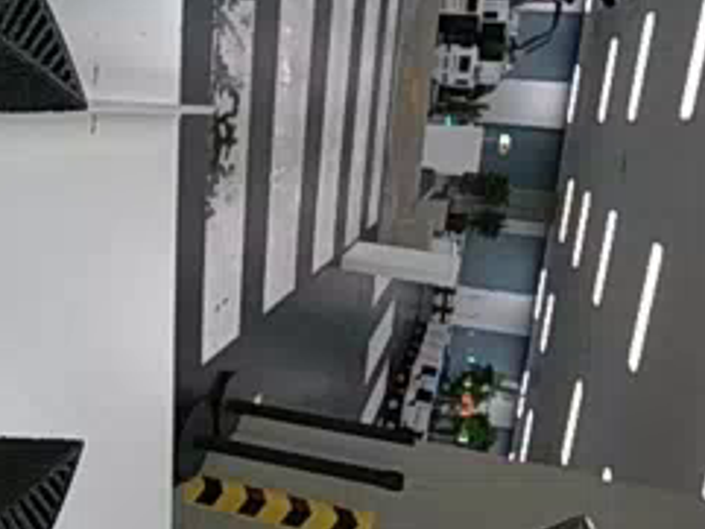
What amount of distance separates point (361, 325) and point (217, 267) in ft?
12.77

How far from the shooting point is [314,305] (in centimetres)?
438.6

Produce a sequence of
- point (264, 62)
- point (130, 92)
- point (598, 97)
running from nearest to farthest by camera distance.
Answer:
point (130, 92) < point (264, 62) < point (598, 97)

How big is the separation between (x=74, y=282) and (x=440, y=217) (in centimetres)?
858.3

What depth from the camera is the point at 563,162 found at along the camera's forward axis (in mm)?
13320

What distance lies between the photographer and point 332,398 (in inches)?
216.22

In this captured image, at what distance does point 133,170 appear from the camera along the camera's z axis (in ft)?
1.78

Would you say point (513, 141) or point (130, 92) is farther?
point (513, 141)

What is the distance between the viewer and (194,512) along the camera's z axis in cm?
253.8

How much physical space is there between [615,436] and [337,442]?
4.49m

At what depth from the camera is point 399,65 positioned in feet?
21.16

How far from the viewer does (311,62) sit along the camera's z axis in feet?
11.65

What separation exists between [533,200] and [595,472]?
24.720ft

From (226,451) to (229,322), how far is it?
0.60m

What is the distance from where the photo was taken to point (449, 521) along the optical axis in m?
2.57

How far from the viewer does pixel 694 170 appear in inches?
214.17

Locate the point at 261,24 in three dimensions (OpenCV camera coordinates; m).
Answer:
(-0.400, -1.050, 2.765)

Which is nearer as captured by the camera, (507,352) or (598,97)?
(598,97)

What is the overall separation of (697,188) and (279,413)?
411.4 centimetres

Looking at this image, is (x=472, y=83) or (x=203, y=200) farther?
(x=472, y=83)

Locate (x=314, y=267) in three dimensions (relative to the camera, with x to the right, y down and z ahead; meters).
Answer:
(-0.260, 0.021, 4.235)

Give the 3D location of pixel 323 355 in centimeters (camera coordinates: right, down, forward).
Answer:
(-23.4, 70.3, 489.9)

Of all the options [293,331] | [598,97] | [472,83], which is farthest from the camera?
[598,97]
